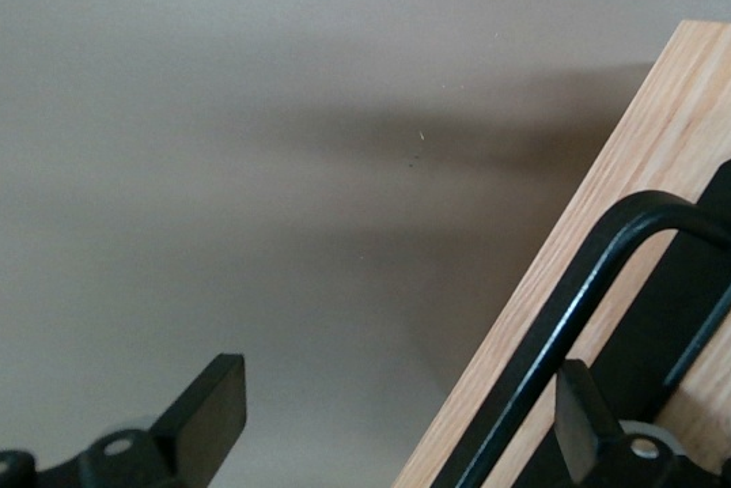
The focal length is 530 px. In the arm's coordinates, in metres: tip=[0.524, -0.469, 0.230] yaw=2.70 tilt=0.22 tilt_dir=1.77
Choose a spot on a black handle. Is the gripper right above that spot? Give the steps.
Black handle: at (608, 269)
Spot straight below the gripper: (372, 137)
Offset right in the image ~ 0.054 m
Offset up in the image ~ 0.034 m (measured parallel to the ground, though from here the point appears below the landing spot)
Image right, in the arm's axes = (cos(yaw), sin(yaw)) = (cos(2.70), sin(2.70)) = (-0.904, 0.427)
Image up, in the arm's axes = (-sin(yaw), cos(yaw)) = (-0.427, -0.904)
Move = offset right * image right + offset up * image up = 0.054 * (-0.904, 0.427) + 0.034 * (-0.427, -0.904) = (-0.063, -0.008) m
New position = tip + move = (0.524, -0.469) + (-0.063, -0.008) = (0.461, -0.477) m
Length of the move = sqrt((-0.063)**2 + (-0.008)**2) = 0.064 m
Lined up (within 0.02 m)? 0.064 >= 0.02, so no
